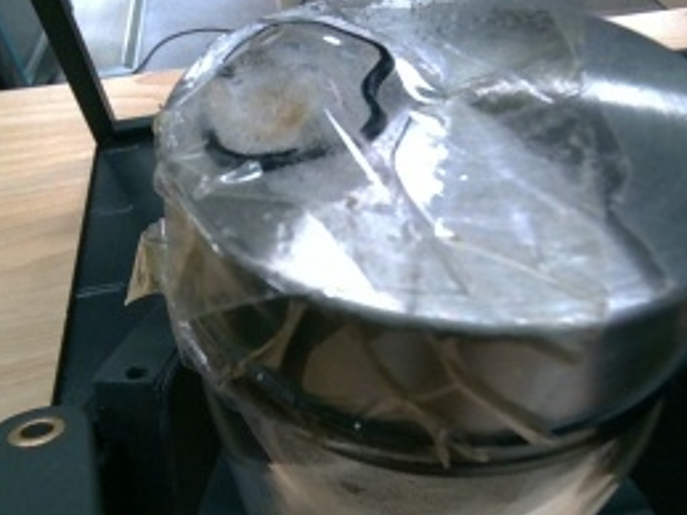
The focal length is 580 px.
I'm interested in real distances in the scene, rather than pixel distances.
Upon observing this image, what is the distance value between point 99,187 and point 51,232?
0.087 ft

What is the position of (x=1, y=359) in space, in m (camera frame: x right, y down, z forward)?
(-0.114, 0.034, 0.192)

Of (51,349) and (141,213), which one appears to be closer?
(51,349)

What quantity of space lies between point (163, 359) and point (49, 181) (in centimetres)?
21.5

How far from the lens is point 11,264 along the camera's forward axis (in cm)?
22.1

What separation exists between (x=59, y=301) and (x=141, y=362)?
0.15 meters

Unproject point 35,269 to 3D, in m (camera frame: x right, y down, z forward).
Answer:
(-0.116, 0.005, 0.219)

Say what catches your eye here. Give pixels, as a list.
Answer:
- cylinder (534, 187)

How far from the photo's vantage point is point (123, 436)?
0.07 m

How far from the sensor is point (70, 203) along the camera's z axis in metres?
0.24

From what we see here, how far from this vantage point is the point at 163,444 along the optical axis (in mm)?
68

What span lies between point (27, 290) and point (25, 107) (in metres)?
0.13

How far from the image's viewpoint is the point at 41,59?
1.34 meters

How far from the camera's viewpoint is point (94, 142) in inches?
10.76

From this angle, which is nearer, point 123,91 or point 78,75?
point 78,75

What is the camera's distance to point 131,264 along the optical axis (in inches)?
7.92

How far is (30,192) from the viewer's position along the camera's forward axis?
25.0cm

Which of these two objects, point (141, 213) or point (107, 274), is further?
point (141, 213)
